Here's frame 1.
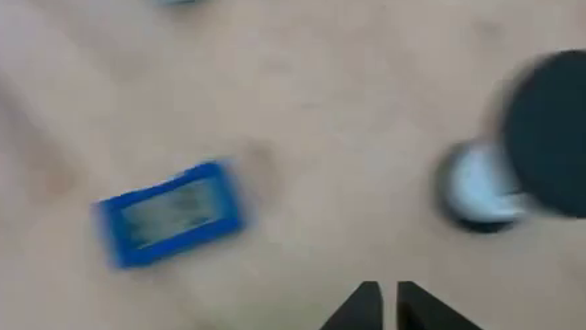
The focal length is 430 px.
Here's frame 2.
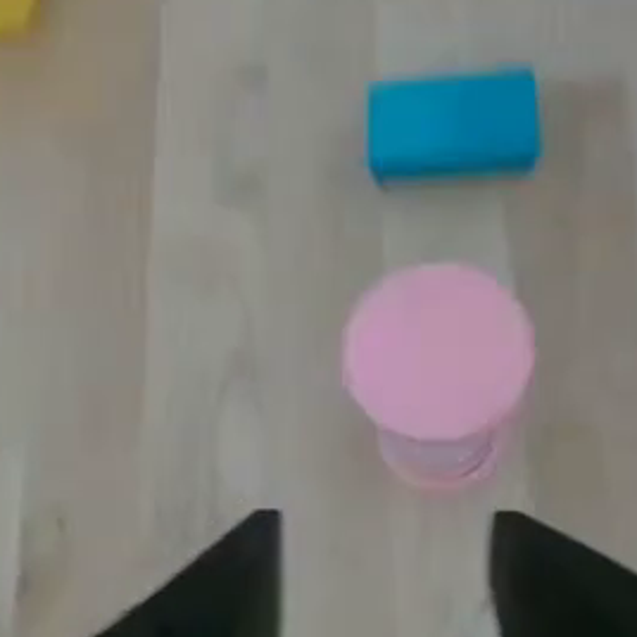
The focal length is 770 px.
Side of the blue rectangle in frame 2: right.
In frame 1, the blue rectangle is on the left.
